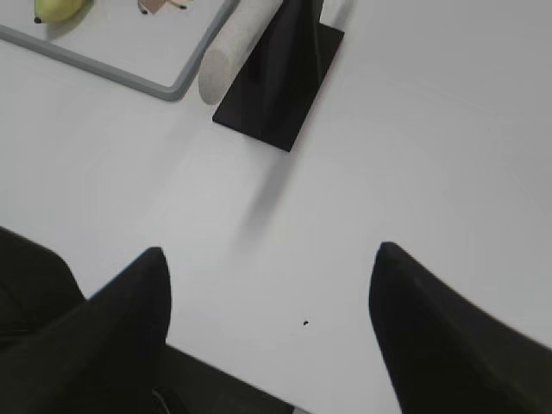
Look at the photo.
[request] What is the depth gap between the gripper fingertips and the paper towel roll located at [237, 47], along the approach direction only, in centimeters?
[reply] 15.1 centimeters.
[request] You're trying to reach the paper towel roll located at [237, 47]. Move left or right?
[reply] Left.
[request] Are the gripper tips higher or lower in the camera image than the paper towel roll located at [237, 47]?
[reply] Lower.
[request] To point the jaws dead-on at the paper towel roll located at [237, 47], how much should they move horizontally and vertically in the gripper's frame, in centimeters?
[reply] 1.7 centimeters to the left / 4.8 centimeters up.
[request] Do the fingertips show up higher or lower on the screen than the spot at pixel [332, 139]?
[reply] Lower.
